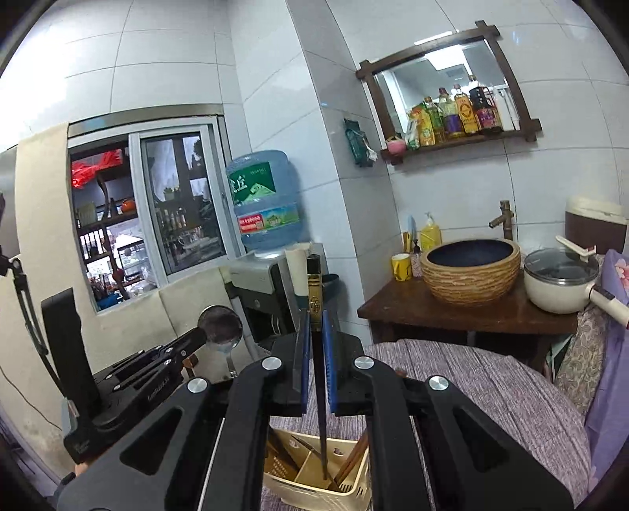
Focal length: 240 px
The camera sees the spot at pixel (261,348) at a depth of 105.0cm.
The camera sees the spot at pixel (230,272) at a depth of 101.1cm.
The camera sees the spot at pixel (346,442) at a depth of 20.6cm.
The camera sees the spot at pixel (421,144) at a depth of 86.8cm.
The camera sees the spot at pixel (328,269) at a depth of 101.5cm.
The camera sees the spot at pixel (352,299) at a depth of 97.4cm.
